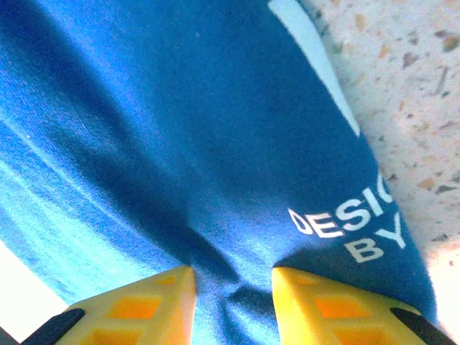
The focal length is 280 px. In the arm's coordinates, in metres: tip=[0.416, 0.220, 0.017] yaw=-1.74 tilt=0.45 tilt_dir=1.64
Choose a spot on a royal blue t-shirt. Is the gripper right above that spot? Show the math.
Royal blue t-shirt: pixel (176, 132)
Going straight down, the gripper lands at: (237, 275)
Offset right in the picture ~ -0.017 m
Offset up in the picture ~ 0.050 m
Picture right, in the arm's axes = (cos(yaw), sin(yaw)) = (cos(-1.74), sin(-1.74)) = (-0.168, -0.986)
Picture up, in the arm's axes = (-sin(yaw), cos(yaw)) = (0.986, -0.168)
Move = offset right * picture right + offset up * picture up = -0.017 * (-0.168, -0.986) + 0.050 * (0.986, -0.168) = (0.052, 0.008) m
Target = tip + move = (0.416, 0.220) + (0.052, 0.008) = (0.468, 0.228) m
Length of the move = sqrt(0.052**2 + 0.008**2) = 0.053 m
Lined up (within 0.02 m)? 0.053 >= 0.02, so no
